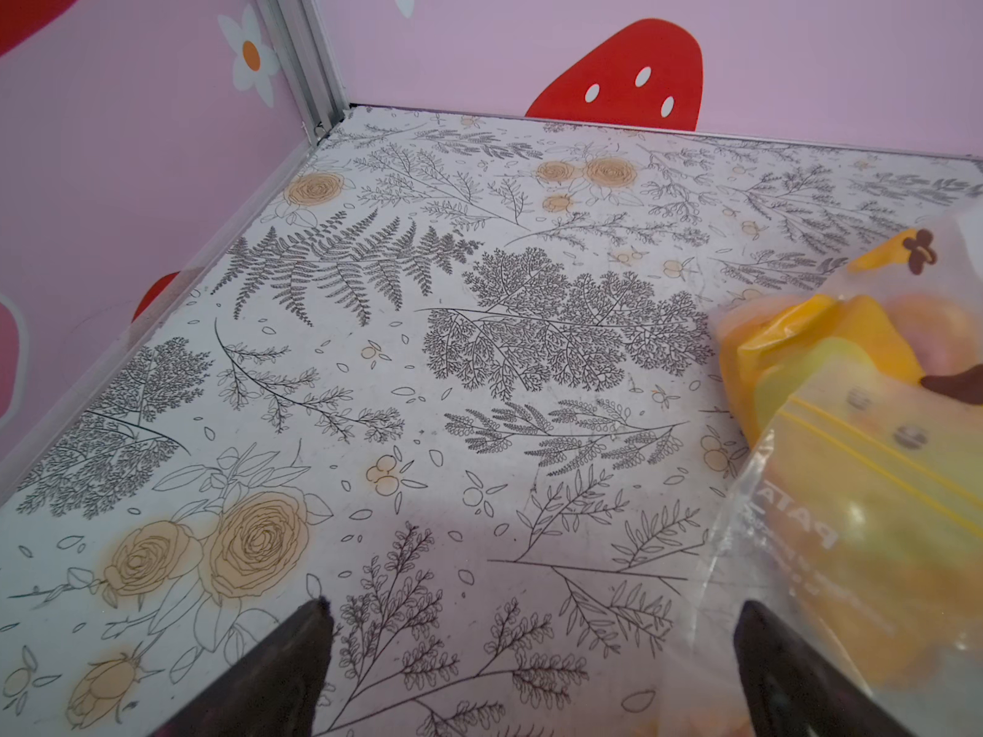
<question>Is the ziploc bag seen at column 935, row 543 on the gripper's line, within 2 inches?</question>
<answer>No</answer>
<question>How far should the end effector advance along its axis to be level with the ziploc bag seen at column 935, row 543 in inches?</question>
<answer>1.0 inches</answer>
